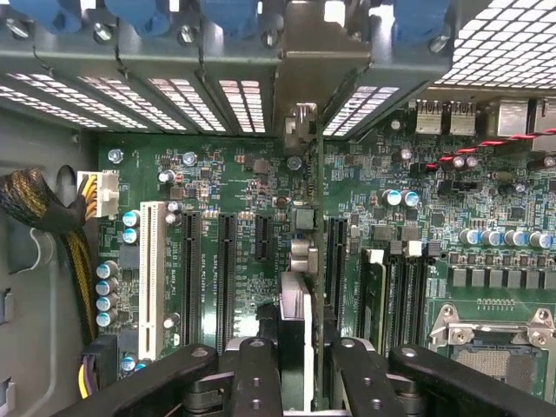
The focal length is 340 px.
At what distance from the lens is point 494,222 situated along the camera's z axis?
196 millimetres

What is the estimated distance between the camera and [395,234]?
196 millimetres

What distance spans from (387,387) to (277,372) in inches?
1.07

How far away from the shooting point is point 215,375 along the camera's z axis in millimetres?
96

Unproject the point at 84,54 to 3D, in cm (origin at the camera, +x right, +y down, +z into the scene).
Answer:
(-4.8, -3.9, 8.4)

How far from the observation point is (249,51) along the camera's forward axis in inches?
3.33

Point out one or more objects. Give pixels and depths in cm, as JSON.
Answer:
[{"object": "motherboard", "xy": [243, 175], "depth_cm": 19.3}, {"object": "gpu", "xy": [317, 261], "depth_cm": 12.6}]

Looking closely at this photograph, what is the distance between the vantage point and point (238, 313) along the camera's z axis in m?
0.197

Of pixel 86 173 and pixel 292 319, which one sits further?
pixel 86 173

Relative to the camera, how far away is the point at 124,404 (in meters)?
0.076

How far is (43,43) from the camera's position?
0.083m

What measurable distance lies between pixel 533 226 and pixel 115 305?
24.6 centimetres

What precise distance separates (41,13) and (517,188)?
0.702 feet

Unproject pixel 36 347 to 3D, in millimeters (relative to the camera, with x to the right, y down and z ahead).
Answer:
(-113, 64, 159)

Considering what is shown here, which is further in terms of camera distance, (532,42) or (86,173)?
(86,173)

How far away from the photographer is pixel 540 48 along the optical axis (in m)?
0.115

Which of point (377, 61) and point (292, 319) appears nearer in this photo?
point (377, 61)

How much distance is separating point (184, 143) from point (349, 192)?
0.319ft
